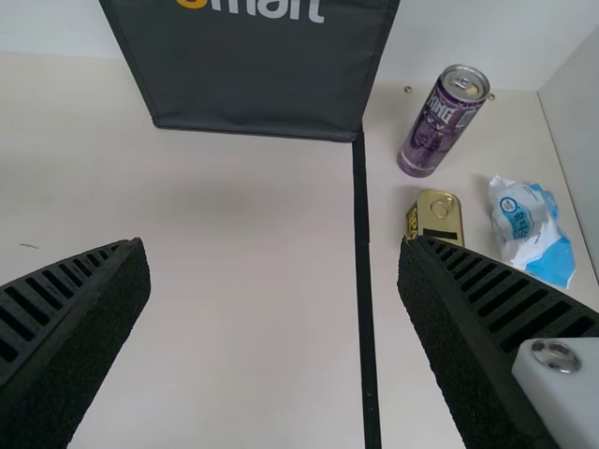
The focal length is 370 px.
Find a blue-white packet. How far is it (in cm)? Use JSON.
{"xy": [531, 242], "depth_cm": 42.2}
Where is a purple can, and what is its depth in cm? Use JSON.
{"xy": [460, 93], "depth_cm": 39.2}
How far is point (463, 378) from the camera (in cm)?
7.2
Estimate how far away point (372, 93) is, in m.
0.59
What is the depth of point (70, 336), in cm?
7.2
